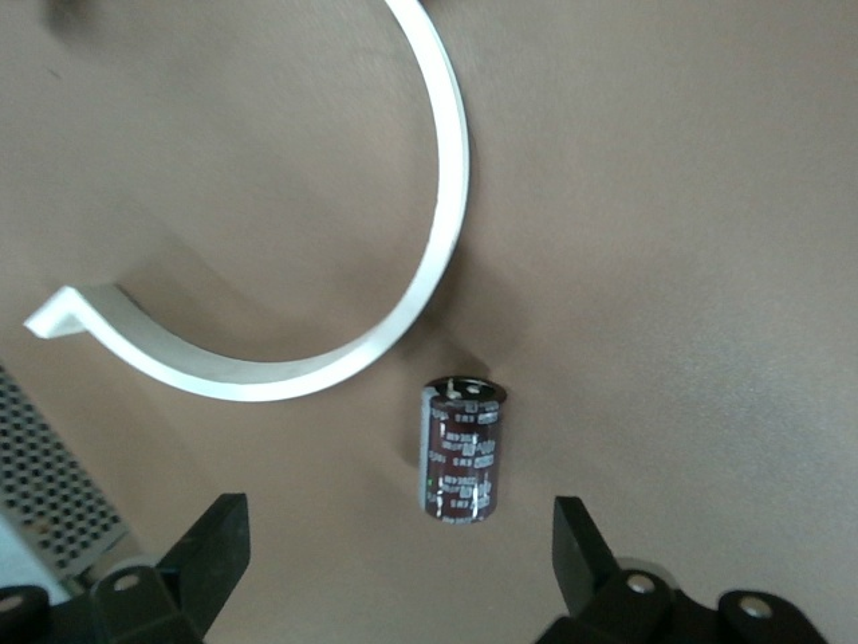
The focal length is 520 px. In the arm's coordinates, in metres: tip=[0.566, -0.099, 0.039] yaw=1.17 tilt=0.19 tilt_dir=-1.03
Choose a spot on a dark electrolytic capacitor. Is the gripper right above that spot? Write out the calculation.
Dark electrolytic capacitor: at (460, 450)
Spot straight below the gripper: (413, 478)
Error right in the picture ≈ 0.018 m
Error up in the picture ≈ 0.015 m
Picture right, in the arm's axes = (cos(yaw), sin(yaw)) = (cos(1.17), sin(1.17)) = (0.390, 0.921)
Picture up, in the arm's axes = (-sin(yaw), cos(yaw)) = (-0.921, 0.390)
Move = error right × picture right + error up × picture up = 0.018 × (0.390, 0.921) + 0.015 × (-0.921, 0.390) = (-0.007, 0.022) m
Target = tip + move = (0.566, -0.099) + (-0.007, 0.022) = (0.559, -0.077) m
Length of the move = √((-0.007)² + 0.022²) = 0.023 m
Lined up (within 0.02 m)? 0.023 ≥ 0.02, so no
